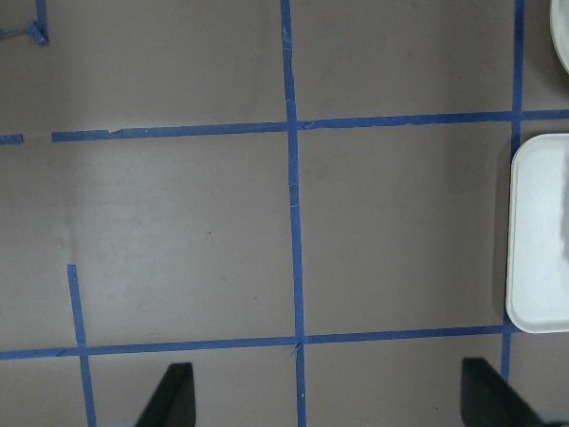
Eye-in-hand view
Point (192, 222) sits 18.8 in from the camera.
Looking through the camera, point (339, 318) is about 19.6 in away.
Seen from the camera, of point (41, 9) and point (414, 343) the further one is point (414, 343).
In this image, the depth of point (349, 40) is roughly 17.5 in.
The z-distance from the camera to point (14, 210) is 18.6 in.
Point (95, 301) appears at a camera distance of 19.4 in.
The distance separating point (339, 318) and point (95, 301) is roughly 10.7 in.
